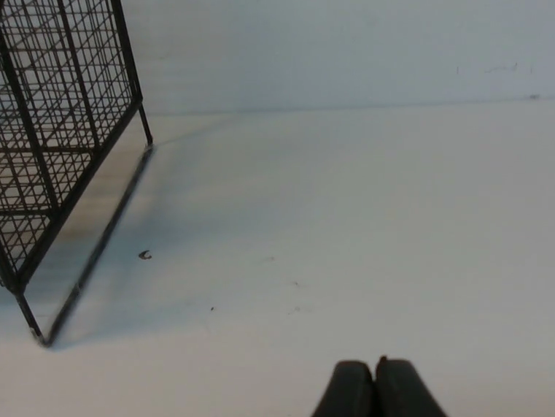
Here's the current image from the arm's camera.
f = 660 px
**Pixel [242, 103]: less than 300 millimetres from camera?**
no

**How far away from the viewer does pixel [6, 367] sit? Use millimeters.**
363

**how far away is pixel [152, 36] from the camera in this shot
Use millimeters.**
582

